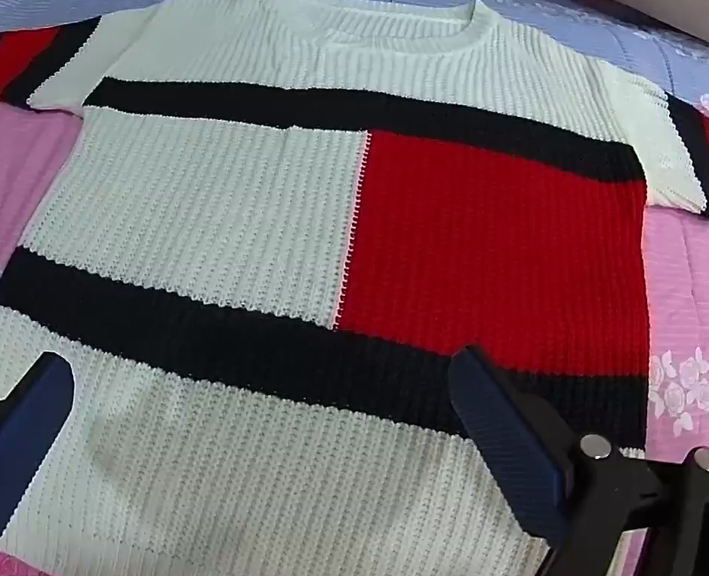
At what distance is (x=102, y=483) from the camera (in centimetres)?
20.7

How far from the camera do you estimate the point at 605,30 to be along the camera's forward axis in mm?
442

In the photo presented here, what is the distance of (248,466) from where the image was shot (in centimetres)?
22.4

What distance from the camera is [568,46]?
0.422m

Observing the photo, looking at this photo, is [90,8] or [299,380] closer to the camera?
[299,380]

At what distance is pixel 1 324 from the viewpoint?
0.754 feet

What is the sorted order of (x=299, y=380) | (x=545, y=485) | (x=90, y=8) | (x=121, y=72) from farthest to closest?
(x=90, y=8) → (x=121, y=72) → (x=299, y=380) → (x=545, y=485)

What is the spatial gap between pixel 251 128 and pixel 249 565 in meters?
0.291

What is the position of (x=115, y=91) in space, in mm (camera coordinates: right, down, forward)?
(-200, -166, 332)

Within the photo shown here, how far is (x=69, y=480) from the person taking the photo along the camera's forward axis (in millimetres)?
204

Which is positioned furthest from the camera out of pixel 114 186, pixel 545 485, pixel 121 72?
pixel 121 72

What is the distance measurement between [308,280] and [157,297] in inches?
3.57

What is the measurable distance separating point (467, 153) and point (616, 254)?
13.6 cm

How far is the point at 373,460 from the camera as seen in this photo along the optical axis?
0.765ft

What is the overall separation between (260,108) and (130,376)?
224mm

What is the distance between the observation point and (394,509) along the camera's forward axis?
0.222 m

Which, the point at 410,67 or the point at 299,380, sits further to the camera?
the point at 410,67

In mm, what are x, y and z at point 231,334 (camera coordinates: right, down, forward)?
(-68, 27, 255)

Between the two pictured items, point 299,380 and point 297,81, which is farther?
point 297,81

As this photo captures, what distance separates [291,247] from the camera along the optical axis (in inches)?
11.17

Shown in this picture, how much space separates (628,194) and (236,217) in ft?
0.978

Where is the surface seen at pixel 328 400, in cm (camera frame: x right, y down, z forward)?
(-1.3, 6.1, 24.6)

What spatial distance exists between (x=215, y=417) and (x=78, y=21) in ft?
1.582
